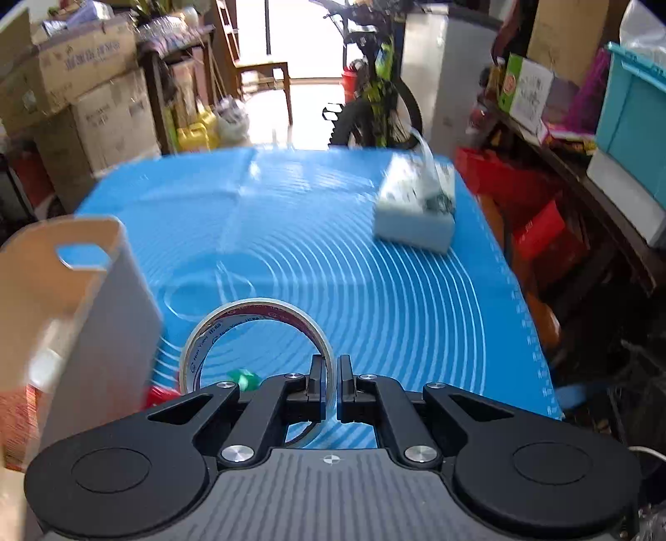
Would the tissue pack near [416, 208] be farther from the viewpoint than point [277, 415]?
yes
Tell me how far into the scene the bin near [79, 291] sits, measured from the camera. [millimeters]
256 mm
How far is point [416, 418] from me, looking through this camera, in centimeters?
7.2 cm
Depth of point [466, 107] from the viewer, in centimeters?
108.8 cm
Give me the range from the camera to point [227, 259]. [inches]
13.1 in
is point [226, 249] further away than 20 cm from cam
yes
